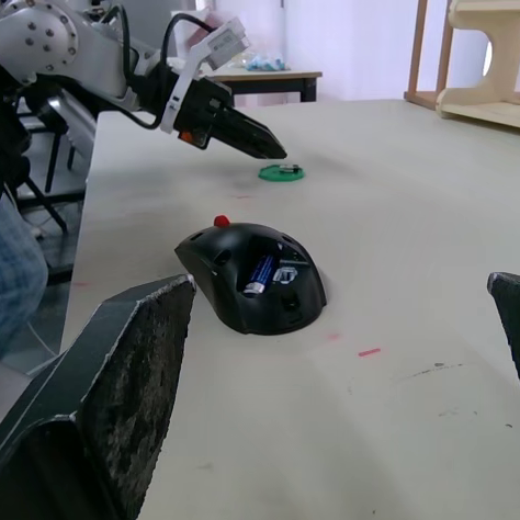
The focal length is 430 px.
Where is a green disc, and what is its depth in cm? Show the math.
Pixel: (275, 172)
Opposite edges: (259, 173), (304, 173)
Apparent size = 304 - 259 = 45 px
Actual size ≈ 4.5 cm
Depth = focal length * actual size / apparent size = 430 * 4.5 / 45 = 43.0 cm
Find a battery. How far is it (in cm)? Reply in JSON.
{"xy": [263, 271], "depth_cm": 22.2}
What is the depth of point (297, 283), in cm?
21.9
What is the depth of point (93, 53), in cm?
34.9
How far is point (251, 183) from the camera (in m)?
0.42
